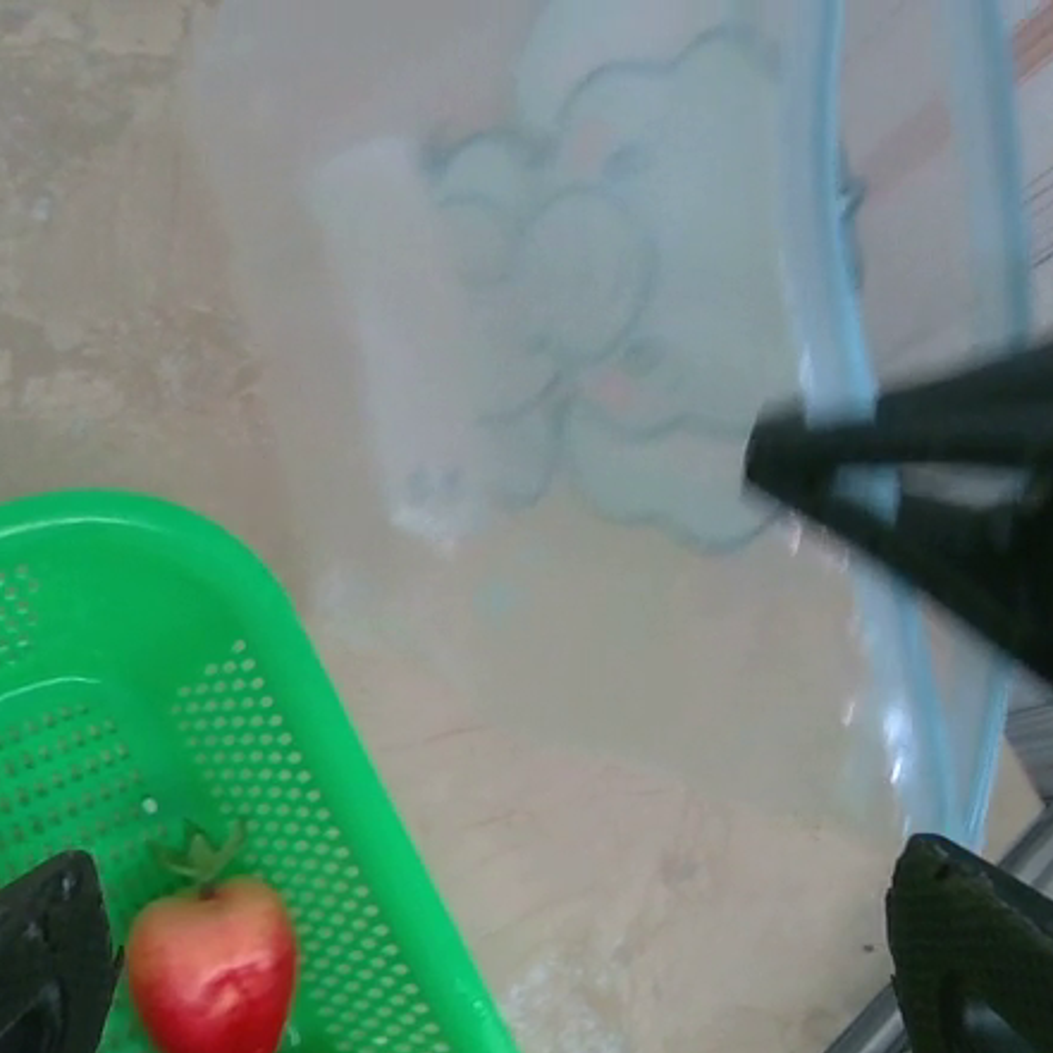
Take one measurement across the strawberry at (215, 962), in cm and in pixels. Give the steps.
True span ~ 5.9 cm
Opposite edges: (130, 941), (294, 982)
Span in the image = sqrt((294 - 130)**2 + (982 - 941)**2) = 169 px
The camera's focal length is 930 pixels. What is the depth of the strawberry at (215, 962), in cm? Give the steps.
Distance from the camera = focal length * true span / span in the image = 930 * 5.9 / 169 = 32.5 cm
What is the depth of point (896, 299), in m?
0.689
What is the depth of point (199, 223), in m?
0.479
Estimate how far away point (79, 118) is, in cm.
46.6
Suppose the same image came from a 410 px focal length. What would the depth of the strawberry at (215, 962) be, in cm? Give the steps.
Distance from the camera = focal length * true span / span in the image = 410 * 5.9 / 169 = 14.3 cm
